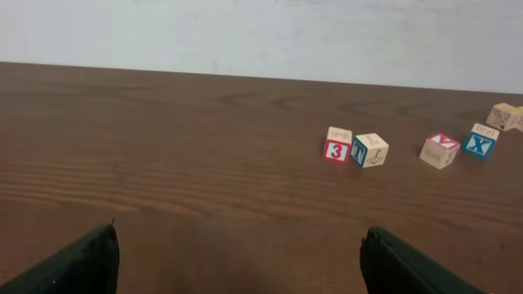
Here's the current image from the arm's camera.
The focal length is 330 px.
1. Which way, and how far, should the hand shift sideways to be centered on the blue block located at <478, 144>?
30.8 cm to the right
2. Give the along-axis distance from the fingertip plane to the blue block located at <478, 144>.
29.6 cm
